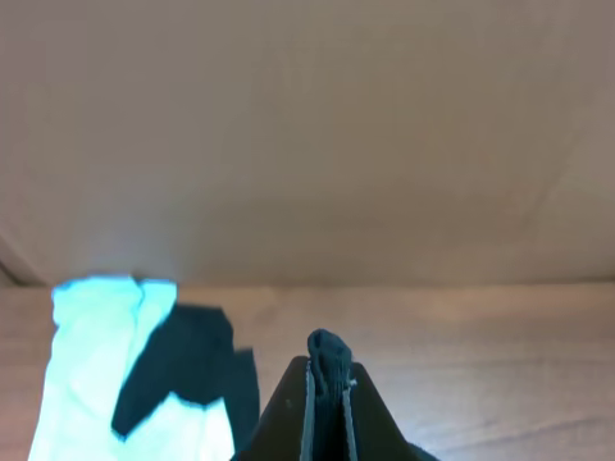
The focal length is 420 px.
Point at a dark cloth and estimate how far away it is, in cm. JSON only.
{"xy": [188, 364], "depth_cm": 64.8}
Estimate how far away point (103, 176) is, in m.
0.542
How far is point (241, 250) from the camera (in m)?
0.683
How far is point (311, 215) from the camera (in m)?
0.624
